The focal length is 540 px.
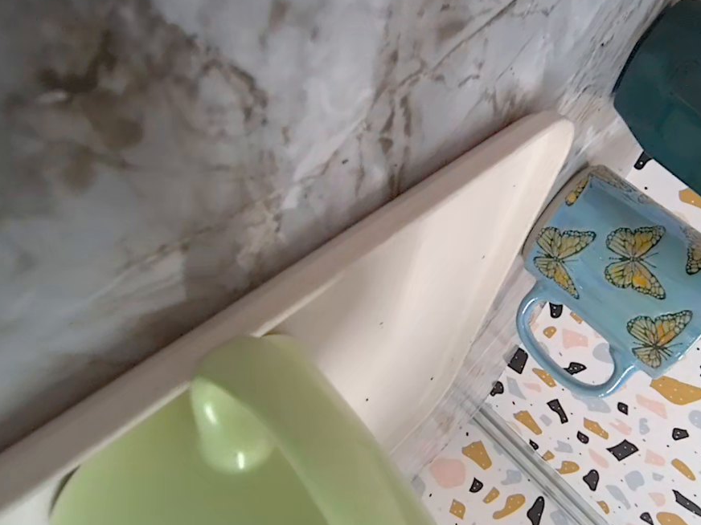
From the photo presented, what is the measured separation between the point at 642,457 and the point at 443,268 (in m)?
0.654

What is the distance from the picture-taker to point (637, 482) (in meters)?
0.755

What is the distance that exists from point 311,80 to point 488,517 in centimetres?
90.1

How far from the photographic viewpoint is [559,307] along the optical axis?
71.2cm

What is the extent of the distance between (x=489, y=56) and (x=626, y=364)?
25.4 cm

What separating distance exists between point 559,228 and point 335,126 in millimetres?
242

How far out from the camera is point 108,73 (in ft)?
0.282

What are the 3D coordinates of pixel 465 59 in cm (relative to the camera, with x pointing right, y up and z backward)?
(3.4, 5.5, -15.5)

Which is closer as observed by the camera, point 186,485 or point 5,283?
point 5,283

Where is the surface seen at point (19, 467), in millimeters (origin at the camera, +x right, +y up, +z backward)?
(-63, -37, -112)

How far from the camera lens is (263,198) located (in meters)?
0.130

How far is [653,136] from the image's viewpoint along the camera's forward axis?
26.7 cm

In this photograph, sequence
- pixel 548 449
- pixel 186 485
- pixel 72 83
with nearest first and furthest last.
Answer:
pixel 72 83
pixel 186 485
pixel 548 449

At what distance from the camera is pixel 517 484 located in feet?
2.954

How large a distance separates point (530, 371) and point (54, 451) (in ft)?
2.607

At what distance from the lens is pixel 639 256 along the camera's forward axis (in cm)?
30.6

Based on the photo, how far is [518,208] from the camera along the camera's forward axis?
0.266 metres

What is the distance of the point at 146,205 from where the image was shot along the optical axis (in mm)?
107

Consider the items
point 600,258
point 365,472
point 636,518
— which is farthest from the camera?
point 636,518

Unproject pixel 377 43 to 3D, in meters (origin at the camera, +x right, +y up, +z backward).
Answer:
(0.007, 0.046, -0.123)

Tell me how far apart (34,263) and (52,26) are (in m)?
0.038

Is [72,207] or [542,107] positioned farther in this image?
[542,107]

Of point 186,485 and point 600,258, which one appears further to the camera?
point 600,258
